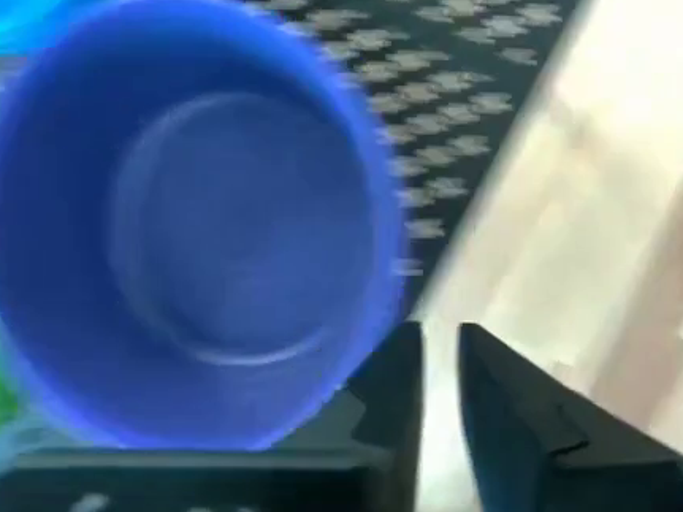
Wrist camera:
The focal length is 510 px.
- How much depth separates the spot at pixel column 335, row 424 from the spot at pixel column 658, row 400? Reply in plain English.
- Around 227mm, I think.
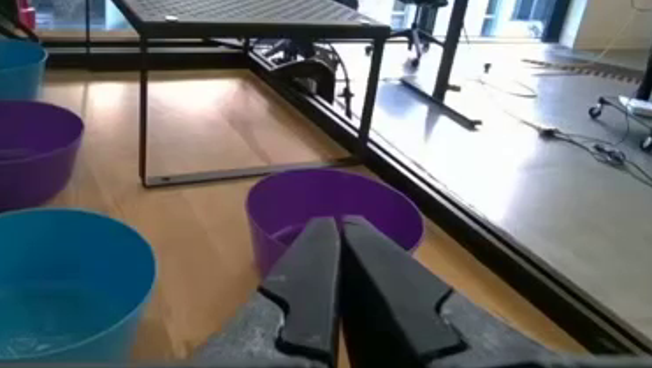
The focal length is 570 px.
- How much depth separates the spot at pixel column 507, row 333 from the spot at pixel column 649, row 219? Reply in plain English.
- Around 2361mm, I think.
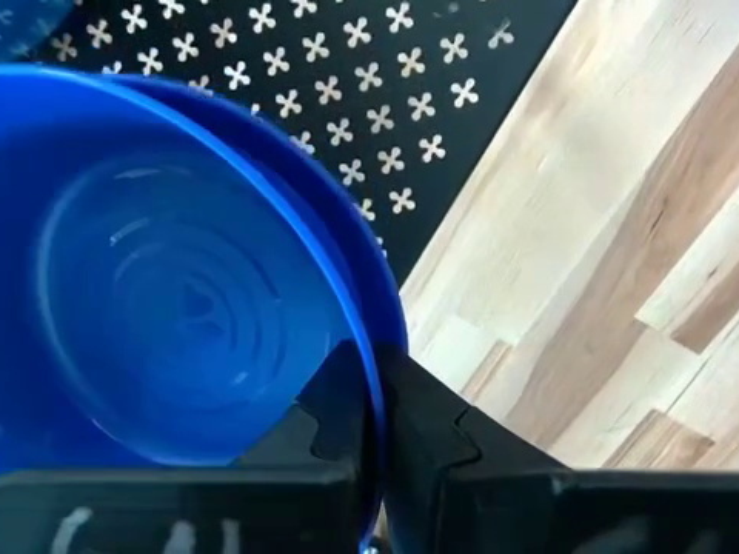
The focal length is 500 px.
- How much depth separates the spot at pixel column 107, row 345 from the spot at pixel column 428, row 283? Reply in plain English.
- Around 162mm, I think.
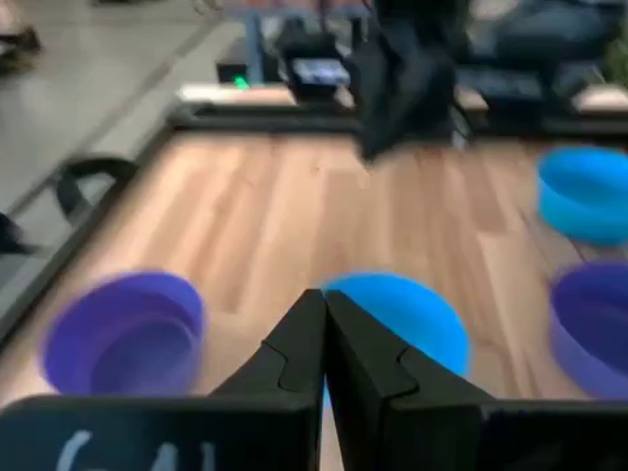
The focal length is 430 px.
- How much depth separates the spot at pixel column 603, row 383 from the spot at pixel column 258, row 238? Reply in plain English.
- Around 166mm, I think.
